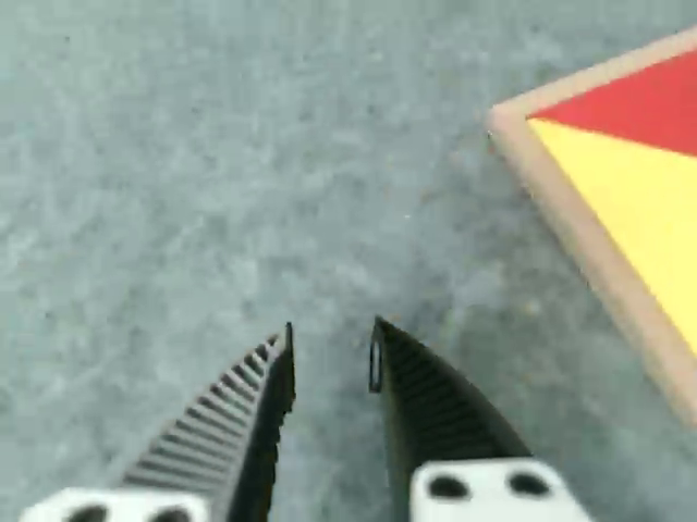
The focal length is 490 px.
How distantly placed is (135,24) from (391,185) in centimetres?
14.6

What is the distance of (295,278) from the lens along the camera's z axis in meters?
0.160

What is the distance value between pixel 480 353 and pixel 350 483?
0.051m

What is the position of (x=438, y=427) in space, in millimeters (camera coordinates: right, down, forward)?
(16, 30, 89)

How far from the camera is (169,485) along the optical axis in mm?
76

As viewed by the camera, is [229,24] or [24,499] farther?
[229,24]

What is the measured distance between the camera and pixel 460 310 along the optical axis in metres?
0.148

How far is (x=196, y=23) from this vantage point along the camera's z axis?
0.216 m

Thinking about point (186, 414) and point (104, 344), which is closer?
point (186, 414)

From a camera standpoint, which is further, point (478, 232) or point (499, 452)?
point (478, 232)

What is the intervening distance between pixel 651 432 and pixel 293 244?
0.381 feet

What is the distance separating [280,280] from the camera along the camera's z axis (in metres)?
0.161

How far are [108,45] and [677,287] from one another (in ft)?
0.776

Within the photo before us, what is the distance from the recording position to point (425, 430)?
0.089 m

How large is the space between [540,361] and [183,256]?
0.121 meters

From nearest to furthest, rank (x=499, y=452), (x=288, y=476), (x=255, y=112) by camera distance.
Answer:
(x=499, y=452) < (x=288, y=476) < (x=255, y=112)

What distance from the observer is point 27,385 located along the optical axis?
16.1 centimetres

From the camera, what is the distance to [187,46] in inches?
8.38

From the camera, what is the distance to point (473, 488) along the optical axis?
0.237 feet

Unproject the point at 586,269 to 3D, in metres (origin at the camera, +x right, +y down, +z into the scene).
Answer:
(0.070, 0.002, 0.144)

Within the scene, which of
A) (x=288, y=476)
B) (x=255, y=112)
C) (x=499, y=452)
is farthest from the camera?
(x=255, y=112)

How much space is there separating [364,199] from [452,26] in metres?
0.084

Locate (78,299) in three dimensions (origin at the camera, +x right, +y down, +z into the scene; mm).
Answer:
(-94, 12, 172)
